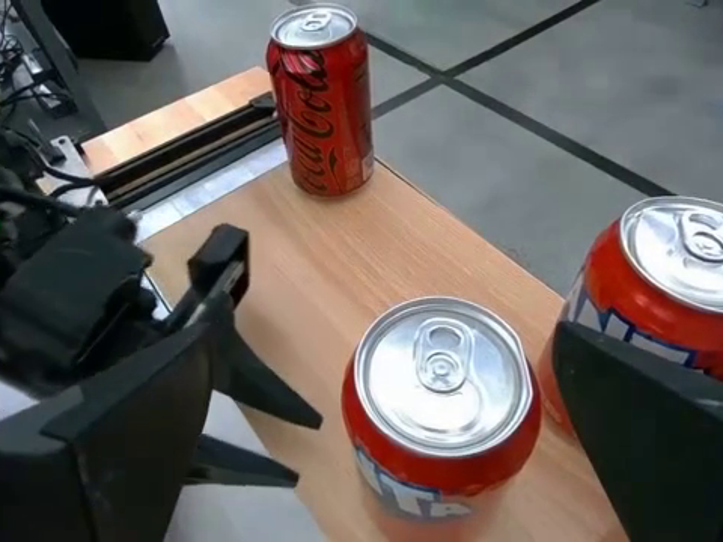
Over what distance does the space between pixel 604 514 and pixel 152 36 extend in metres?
2.960

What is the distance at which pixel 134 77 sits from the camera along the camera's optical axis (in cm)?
242.2

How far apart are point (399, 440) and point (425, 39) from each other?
2565 mm

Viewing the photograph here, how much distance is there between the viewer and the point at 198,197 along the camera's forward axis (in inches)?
23.88

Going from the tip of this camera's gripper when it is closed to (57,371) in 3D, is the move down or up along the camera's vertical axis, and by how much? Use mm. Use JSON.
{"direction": "down", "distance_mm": 22}

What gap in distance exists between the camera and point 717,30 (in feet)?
7.325

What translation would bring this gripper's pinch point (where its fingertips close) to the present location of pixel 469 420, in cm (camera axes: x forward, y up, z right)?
(3.5, -2.6, 2.6)

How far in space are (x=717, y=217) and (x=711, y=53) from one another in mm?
2541

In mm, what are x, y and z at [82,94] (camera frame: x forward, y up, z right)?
(1637, 611, -966)

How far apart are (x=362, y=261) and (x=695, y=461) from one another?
0.273 m

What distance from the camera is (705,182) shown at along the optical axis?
1663 millimetres

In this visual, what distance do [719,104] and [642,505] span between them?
235.1cm

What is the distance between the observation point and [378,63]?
7.534ft

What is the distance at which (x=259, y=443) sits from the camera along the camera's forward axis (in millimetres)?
277

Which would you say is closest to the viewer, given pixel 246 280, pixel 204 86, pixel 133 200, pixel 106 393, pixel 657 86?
pixel 106 393

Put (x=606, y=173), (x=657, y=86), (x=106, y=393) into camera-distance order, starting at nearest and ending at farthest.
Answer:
(x=106, y=393) → (x=606, y=173) → (x=657, y=86)

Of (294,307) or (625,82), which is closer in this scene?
(294,307)

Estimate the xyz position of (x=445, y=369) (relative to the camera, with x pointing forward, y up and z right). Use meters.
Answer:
(0.154, -0.031, 0.026)

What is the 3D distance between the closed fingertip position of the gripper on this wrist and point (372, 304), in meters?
0.207

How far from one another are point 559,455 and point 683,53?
8.228 ft

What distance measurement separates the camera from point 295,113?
316 mm

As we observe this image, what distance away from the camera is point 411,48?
7.727 ft

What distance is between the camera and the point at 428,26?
8.142 feet

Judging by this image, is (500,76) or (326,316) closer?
(326,316)

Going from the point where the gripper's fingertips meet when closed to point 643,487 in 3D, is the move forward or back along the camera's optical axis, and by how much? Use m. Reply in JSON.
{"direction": "back", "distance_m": 0.027}

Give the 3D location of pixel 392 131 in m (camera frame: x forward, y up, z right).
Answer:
(1.974, 0.560, 0.121)

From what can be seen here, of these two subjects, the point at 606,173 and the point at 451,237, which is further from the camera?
the point at 606,173
